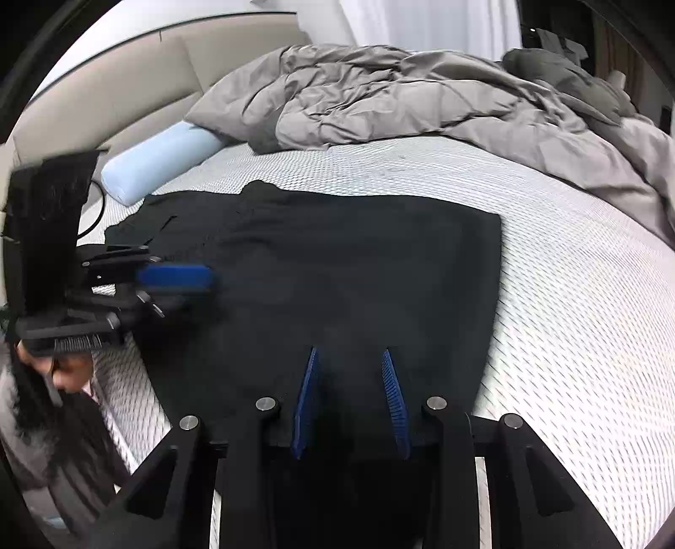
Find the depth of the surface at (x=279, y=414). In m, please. About 0.074 m
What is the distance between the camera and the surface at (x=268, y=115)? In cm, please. About 59.5 cm
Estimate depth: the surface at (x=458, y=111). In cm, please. About 43.3 cm
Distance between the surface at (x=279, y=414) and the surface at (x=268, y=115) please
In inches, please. About 30.7 in
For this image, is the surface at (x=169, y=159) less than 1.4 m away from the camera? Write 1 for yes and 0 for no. 1
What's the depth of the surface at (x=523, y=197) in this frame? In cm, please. About 30.1 cm
